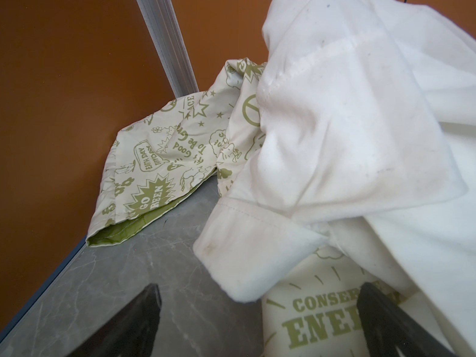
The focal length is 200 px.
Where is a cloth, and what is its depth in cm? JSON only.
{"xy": [412, 139], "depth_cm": 10.1}
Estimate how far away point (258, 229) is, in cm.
10.6
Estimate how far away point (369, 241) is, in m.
0.105
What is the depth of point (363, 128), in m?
0.109
